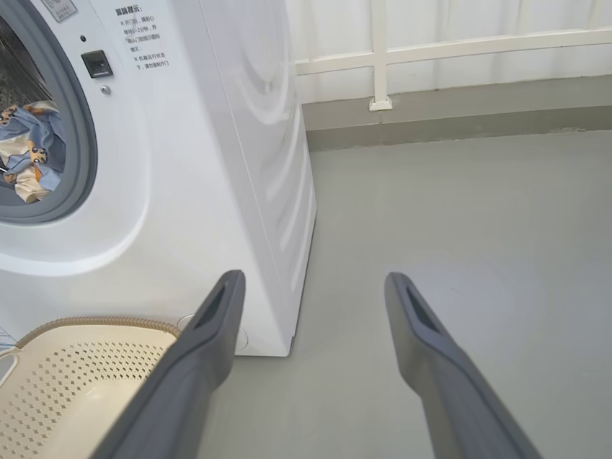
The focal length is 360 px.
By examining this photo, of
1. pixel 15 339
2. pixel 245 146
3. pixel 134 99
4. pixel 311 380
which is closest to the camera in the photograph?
pixel 134 99

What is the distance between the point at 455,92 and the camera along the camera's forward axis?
3.594ft

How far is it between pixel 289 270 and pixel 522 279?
39.0 centimetres

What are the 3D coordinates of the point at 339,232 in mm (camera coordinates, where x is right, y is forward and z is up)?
(73, 762, -7)

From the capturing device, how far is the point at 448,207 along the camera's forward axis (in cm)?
77.1

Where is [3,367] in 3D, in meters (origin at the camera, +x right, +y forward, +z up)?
(-0.415, 0.467, -0.189)

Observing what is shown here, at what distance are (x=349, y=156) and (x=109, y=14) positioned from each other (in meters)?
0.835

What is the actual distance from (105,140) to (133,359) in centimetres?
34.3

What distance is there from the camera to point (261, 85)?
17.17 inches

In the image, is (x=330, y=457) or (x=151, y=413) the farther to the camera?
(x=330, y=457)

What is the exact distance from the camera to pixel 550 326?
509 millimetres

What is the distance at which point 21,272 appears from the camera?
1.540 feet

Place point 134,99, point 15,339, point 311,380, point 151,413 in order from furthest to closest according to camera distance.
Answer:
point 15,339 → point 311,380 → point 134,99 → point 151,413

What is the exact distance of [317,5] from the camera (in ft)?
3.040

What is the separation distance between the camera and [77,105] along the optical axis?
322 millimetres

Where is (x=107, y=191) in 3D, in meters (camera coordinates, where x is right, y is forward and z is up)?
(-0.220, 0.385, 0.042)

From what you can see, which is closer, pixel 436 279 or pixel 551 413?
pixel 551 413

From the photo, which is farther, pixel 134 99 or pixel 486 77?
pixel 486 77

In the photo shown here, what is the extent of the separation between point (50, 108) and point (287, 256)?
365 millimetres

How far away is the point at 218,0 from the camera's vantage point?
1.051 feet

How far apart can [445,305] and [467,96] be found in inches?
30.01

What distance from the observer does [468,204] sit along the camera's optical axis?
0.767m

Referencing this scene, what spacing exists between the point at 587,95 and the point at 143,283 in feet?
3.948
